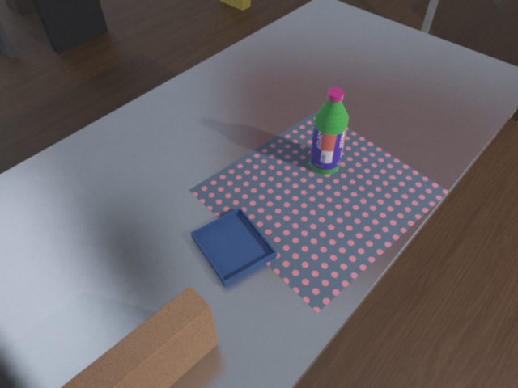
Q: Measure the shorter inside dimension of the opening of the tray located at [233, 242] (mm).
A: 106
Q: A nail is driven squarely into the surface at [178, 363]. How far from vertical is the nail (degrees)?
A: 90
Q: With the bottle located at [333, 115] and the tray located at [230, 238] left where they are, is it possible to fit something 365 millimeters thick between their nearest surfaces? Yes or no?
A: no
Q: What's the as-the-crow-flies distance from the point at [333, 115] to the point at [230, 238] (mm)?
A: 311
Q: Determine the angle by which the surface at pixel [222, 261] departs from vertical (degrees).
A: 90
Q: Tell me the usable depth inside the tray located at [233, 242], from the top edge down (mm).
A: 12
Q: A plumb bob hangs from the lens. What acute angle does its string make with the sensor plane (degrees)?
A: 49
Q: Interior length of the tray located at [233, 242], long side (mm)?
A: 122
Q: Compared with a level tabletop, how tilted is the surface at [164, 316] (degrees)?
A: 0
